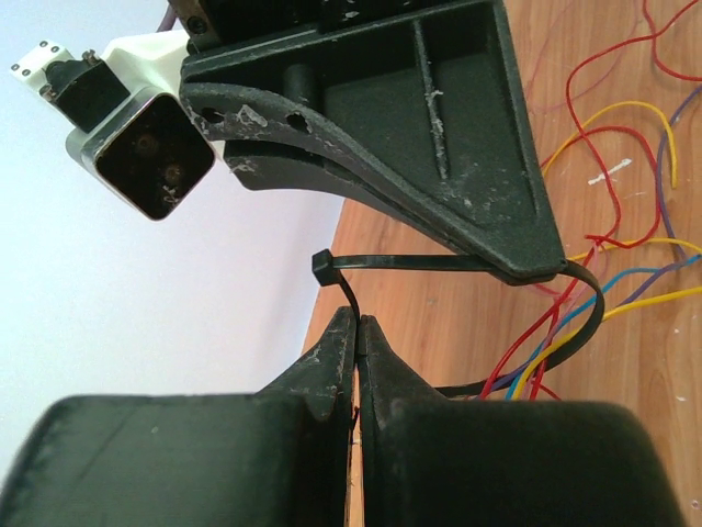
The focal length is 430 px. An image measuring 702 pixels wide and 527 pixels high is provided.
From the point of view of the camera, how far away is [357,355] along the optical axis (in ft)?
0.35

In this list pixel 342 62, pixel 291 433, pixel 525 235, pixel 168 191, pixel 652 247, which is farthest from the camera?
pixel 652 247

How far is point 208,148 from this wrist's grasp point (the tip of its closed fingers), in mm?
104

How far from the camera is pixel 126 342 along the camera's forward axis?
50.1 cm

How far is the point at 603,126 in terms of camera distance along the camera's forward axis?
0.27 meters

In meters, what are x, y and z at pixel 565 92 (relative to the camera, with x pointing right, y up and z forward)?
(0.151, 0.127, 0.308)

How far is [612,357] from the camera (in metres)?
0.21

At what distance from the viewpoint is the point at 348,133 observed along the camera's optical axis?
12.9 centimetres

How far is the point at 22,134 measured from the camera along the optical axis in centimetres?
47.9

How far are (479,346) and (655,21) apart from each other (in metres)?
0.23

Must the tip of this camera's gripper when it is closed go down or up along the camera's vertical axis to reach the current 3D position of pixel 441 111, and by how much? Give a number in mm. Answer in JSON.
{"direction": "up", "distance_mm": 63}

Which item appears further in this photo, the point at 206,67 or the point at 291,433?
the point at 206,67

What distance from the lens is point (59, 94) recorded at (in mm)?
146

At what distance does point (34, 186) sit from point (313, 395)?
549 millimetres

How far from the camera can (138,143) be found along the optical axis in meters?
0.16

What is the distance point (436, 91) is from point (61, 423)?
11.6cm

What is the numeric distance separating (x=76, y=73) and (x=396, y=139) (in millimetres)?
118

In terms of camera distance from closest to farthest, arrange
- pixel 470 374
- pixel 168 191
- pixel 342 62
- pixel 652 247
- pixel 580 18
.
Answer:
pixel 342 62, pixel 168 191, pixel 652 247, pixel 470 374, pixel 580 18

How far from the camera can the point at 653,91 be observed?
24.4cm

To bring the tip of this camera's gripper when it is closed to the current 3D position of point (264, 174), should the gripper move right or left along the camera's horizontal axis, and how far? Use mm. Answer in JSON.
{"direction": "left", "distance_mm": 34}

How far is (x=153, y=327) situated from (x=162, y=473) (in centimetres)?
54.2

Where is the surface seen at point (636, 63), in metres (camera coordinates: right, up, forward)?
(0.173, 0.126, 0.262)

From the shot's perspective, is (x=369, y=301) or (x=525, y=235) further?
(x=369, y=301)

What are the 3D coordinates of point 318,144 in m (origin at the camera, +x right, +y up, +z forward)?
(-0.012, 0.037, 0.129)

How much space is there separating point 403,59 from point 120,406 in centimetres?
12.4

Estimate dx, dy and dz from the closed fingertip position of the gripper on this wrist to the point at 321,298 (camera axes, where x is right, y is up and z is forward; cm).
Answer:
(-4.7, -2.2, 42.5)

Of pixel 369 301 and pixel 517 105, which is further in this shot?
pixel 369 301
